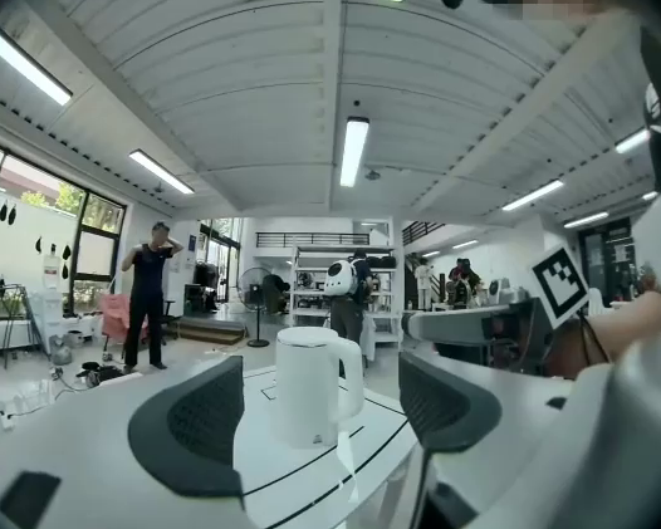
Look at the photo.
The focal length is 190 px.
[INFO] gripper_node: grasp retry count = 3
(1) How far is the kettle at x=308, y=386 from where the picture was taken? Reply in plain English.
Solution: Measured from the camera, the kettle at x=308, y=386 is 1.0ft away.
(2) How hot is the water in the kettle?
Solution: I can't tell the water's temperature, or even whether there is any, from the photo.
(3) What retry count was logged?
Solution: 3 retries
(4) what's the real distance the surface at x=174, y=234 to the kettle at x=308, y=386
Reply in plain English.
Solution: The actual distance between the surface at x=174, y=234 and the kettle at x=308, y=386 is close to 17.3ft.
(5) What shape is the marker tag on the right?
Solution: Square, tilted at an angle
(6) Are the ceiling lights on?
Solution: Yes, several long ceiling lights are glowing brightly.
